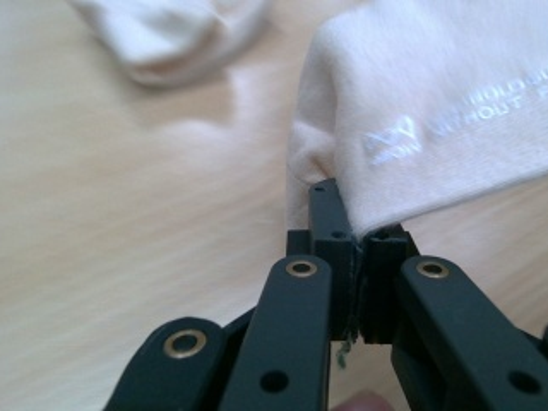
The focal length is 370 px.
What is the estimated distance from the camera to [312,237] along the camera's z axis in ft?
0.27

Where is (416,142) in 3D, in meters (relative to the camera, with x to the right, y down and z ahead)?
(0.035, -0.015, 0.088)

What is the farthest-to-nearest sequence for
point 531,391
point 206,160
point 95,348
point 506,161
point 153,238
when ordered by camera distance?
point 206,160 → point 153,238 → point 95,348 → point 506,161 → point 531,391

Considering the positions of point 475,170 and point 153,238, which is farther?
point 153,238

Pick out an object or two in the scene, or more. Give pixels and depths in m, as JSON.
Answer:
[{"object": "pale pink sock", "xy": [473, 110], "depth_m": 0.084}]

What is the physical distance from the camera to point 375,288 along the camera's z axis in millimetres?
82

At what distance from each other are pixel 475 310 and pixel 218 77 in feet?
0.62

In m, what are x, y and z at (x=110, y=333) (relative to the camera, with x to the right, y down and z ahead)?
(-0.055, 0.043, 0.130)

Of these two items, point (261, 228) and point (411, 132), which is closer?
point (411, 132)

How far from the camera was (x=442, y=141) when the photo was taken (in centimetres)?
8.6

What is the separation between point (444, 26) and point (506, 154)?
3.8 centimetres

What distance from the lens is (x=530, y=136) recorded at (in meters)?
0.08

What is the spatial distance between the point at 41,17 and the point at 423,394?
0.989ft

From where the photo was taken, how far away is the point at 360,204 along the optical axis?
0.296 ft

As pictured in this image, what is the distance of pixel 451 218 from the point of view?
0.15m

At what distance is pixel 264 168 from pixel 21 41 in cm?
18.0

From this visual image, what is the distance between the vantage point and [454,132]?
85 mm

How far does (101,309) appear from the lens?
0.14 meters
